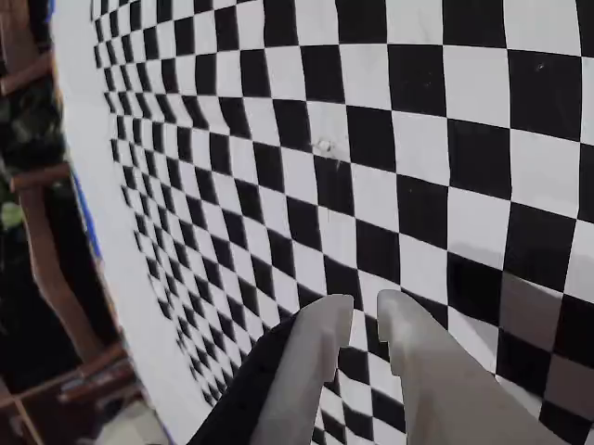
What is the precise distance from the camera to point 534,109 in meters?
0.12

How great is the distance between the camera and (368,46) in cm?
15.0

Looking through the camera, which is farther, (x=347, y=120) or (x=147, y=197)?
(x=147, y=197)

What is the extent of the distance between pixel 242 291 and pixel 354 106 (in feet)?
0.51

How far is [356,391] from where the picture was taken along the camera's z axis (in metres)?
0.23

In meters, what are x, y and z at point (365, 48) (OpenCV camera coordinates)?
(0.010, -0.053, 0.151)

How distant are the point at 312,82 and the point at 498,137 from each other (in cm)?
7.5

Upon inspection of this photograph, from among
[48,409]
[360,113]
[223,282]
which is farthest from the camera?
[48,409]

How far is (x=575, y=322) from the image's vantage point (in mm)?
125

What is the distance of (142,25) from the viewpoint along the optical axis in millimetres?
271

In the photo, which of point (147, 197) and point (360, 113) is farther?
point (147, 197)

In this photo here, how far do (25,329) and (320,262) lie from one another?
3.992ft

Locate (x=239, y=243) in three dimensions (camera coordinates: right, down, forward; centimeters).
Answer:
(-4.9, 1.3, 26.5)

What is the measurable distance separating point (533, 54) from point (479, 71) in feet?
0.06

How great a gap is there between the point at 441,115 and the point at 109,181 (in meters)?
0.39

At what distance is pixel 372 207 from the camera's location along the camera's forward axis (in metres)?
0.17

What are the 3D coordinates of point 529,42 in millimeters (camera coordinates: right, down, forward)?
(48, -43, 109)

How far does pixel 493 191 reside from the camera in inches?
5.30

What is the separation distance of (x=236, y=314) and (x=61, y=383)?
149.7 centimetres

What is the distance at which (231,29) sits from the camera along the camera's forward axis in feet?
0.66

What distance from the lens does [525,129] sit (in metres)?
0.12

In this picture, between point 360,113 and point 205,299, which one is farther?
point 205,299

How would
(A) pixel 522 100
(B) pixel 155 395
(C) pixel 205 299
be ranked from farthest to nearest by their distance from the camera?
(B) pixel 155 395 → (C) pixel 205 299 → (A) pixel 522 100
